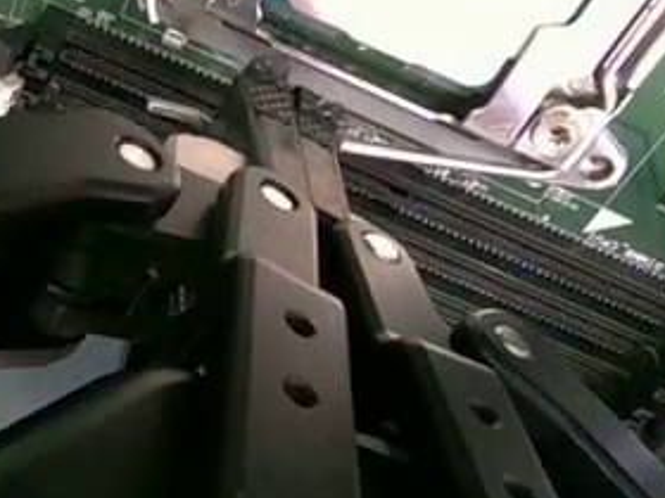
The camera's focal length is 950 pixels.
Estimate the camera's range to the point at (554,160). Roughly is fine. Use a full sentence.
The distance between the camera and the point at (554,160) comes out to 173 mm.
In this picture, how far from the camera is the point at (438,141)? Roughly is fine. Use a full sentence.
Seen from the camera, the point at (438,141) lies at a depth of 176 mm.
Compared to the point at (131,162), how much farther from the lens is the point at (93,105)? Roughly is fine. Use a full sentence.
The point at (93,105) is farther from the camera than the point at (131,162) by 64 mm.
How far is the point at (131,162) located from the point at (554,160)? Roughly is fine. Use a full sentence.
A straight line from the point at (131,162) to the point at (554,160) would be 89 mm long.
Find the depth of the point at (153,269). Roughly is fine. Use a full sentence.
Relative to the camera, the point at (153,269) sits at a depth of 108 mm.
